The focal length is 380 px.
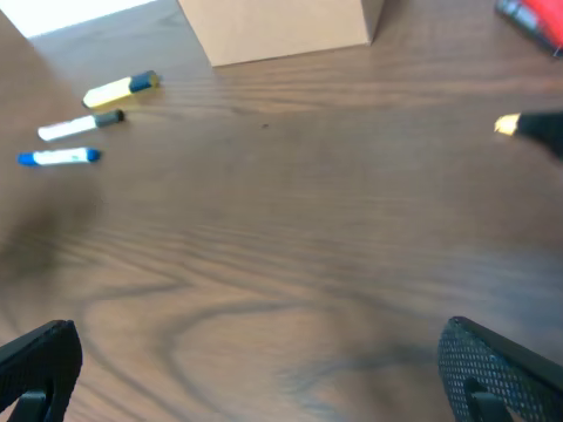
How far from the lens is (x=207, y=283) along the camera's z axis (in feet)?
0.884

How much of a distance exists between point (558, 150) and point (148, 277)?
0.290 meters

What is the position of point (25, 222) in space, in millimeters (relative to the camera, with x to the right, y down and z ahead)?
(-280, 12, 395)

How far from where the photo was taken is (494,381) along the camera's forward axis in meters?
0.075

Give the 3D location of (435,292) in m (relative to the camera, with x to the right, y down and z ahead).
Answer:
(0.085, 0.045, 0.217)

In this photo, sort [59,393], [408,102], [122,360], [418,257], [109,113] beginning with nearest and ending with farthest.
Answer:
[59,393], [418,257], [122,360], [408,102], [109,113]

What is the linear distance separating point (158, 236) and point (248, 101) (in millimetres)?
167

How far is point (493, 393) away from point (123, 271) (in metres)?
0.284

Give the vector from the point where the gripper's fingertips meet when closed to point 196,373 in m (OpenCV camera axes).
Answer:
(-0.046, 0.066, 0.137)

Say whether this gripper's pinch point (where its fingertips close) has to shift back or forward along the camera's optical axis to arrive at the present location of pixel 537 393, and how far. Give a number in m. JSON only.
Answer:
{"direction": "back", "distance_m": 0.029}

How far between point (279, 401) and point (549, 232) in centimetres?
17.4

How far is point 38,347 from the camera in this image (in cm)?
7.8

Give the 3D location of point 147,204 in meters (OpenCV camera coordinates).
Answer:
(-0.124, -0.006, 0.343)

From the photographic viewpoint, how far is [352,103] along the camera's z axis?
13.09 inches

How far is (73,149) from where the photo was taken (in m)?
0.454

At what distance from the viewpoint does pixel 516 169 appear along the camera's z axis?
24.6 centimetres

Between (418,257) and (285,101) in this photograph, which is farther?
(285,101)

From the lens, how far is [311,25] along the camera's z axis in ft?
1.219

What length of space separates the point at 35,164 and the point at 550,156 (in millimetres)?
527

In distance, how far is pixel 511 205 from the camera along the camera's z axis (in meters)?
0.233

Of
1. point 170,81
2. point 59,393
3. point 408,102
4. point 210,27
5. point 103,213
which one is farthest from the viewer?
point 170,81

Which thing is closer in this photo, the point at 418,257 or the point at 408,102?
the point at 418,257

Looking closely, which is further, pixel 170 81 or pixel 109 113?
pixel 170 81

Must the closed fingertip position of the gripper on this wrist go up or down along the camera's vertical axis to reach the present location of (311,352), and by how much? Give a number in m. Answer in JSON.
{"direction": "down", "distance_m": 0.046}

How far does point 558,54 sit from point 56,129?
0.526m

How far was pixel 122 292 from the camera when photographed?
0.290 m

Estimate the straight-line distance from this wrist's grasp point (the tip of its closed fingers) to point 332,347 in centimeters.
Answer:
13.3
